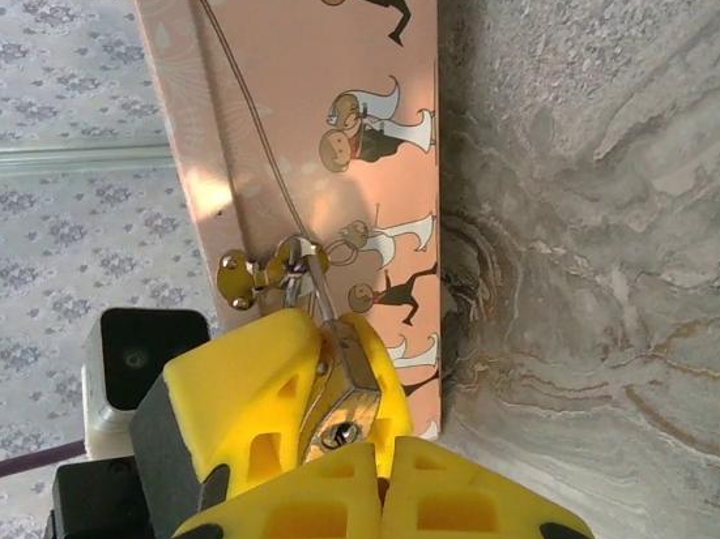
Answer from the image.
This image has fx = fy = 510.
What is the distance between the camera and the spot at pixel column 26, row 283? about 72.5 cm
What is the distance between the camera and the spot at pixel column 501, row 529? about 6.3 cm
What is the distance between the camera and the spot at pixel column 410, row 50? about 15.7 cm
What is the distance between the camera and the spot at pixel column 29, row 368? about 69.2 cm
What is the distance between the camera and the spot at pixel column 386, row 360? about 12.7 cm
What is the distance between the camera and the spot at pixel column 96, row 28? about 59.9 cm
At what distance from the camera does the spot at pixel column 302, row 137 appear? about 15.5 cm
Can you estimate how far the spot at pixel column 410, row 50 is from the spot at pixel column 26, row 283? about 75.2 cm
